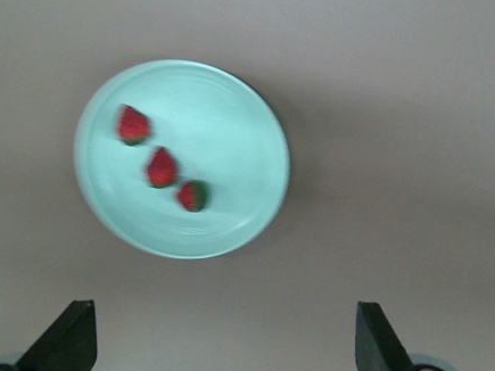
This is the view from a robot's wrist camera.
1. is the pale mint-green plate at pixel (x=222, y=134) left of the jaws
Yes
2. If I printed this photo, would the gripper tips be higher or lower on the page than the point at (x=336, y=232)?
In the photo, the gripper tips appear lower than the point at (x=336, y=232).
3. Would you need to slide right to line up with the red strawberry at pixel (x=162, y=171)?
No
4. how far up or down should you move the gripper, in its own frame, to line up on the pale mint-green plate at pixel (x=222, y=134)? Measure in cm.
It's 4.9cm up in the gripper's frame.
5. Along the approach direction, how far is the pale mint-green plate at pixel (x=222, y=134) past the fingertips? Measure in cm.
27.0cm or so.
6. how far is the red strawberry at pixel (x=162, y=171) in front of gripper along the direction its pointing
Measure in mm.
That'd be 255mm.
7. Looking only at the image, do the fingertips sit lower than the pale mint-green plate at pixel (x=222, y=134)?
Yes.
